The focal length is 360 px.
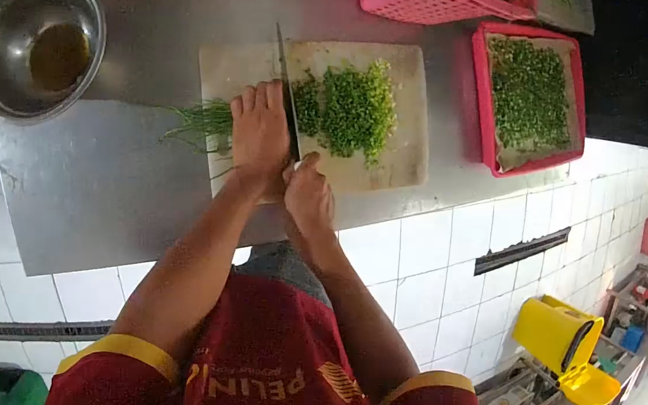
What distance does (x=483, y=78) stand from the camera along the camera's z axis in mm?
568

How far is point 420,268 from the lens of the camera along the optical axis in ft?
5.45

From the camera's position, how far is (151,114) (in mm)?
433

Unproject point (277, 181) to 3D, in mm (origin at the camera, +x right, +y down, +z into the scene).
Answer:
(-63, -28, 476)

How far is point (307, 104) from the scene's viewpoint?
49.2cm

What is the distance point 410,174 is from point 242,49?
1.072 feet

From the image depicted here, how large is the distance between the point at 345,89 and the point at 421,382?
0.40 meters

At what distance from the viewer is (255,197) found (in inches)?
17.32

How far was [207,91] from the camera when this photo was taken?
44.9cm

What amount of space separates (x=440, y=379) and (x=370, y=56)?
17.86 inches

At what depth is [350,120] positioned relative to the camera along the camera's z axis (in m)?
0.52

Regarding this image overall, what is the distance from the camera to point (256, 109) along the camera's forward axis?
440 mm

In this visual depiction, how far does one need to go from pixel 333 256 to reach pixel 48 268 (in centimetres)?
42.2

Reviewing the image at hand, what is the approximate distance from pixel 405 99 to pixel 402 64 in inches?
2.27

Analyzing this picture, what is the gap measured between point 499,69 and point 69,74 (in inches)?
29.32

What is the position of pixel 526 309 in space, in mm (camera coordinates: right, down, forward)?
(1411, 708, 2065)

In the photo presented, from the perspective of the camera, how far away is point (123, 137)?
423 millimetres

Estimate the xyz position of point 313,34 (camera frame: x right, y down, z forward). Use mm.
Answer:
(-8, -248, 488)
